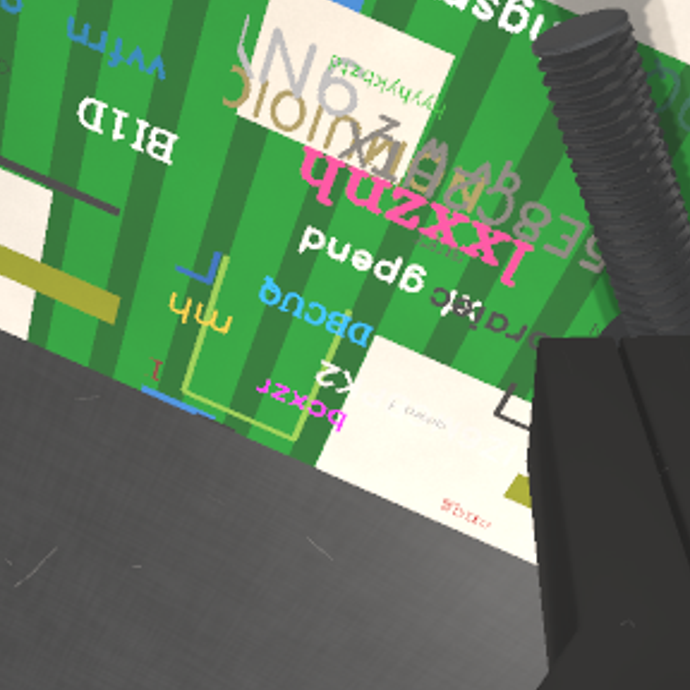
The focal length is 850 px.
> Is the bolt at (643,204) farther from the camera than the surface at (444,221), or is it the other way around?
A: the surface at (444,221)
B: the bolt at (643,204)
A: the surface at (444,221)
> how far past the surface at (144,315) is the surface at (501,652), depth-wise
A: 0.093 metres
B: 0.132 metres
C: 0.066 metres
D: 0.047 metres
D: 0.047 metres
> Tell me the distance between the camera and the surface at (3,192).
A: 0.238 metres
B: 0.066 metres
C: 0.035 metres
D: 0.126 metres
A: 0.238 metres
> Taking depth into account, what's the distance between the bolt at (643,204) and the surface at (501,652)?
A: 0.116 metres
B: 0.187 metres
B: 0.187 metres
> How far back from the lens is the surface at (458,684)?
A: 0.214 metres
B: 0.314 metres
B: 0.314 metres
